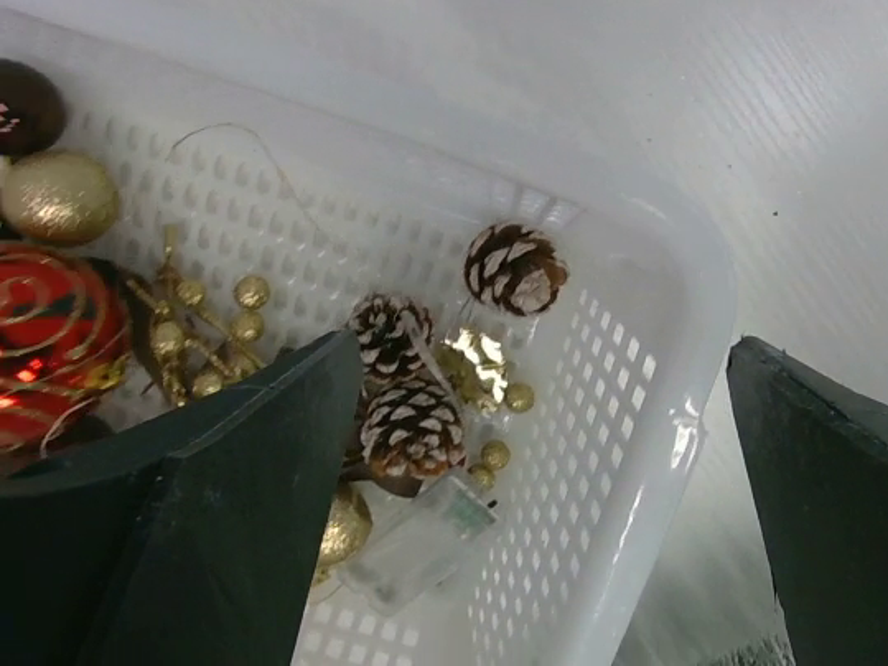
remaining stroke from fingertips to the gold glitter ball at pixel (60, 200) (centimetres): 9
the gold glitter ball at pixel (60, 200) left/right from fingers (centimetres; use signs: + is right): -18
axial distance tip to the red bauble at pixel (63, 320) (centimetres): 5
TCP lateral offset to the red bauble at pixel (63, 320) (centimetres; positive means right): -17
